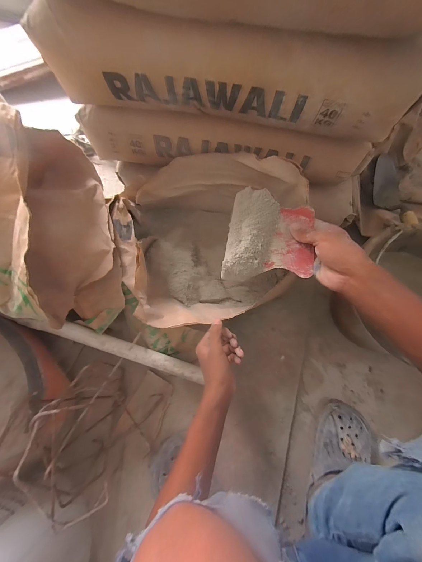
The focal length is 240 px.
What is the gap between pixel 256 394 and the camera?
0.560 meters

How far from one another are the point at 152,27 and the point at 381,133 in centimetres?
39.8

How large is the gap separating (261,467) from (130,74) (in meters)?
0.758

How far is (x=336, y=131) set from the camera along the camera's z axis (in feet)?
1.331

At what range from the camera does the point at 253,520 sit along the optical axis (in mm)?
172

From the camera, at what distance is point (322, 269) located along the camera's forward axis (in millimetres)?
351

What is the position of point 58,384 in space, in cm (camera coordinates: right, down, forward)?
(-30.6, 20.8, 48.3)

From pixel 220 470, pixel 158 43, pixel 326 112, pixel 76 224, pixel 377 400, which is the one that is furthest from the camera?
pixel 377 400

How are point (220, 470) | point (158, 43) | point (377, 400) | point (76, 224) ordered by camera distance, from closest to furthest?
point (158, 43) < point (76, 224) < point (220, 470) < point (377, 400)

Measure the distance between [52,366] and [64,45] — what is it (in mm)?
551

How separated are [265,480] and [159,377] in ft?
0.998

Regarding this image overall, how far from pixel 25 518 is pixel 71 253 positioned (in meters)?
0.423

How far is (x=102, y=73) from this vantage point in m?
0.373

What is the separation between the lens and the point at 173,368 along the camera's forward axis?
491mm

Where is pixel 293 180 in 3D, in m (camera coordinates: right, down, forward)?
(0.148, -0.180, 0.429)

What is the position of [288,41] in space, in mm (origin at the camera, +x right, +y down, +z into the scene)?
(103, -319, 319)

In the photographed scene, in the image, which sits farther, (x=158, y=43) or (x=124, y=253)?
(x=124, y=253)

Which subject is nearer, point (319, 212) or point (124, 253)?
point (124, 253)

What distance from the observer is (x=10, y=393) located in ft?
1.217

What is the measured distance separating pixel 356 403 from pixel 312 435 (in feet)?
0.423

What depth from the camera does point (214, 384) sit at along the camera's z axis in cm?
39.0

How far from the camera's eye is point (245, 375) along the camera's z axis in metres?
0.572

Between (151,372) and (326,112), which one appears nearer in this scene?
(326,112)
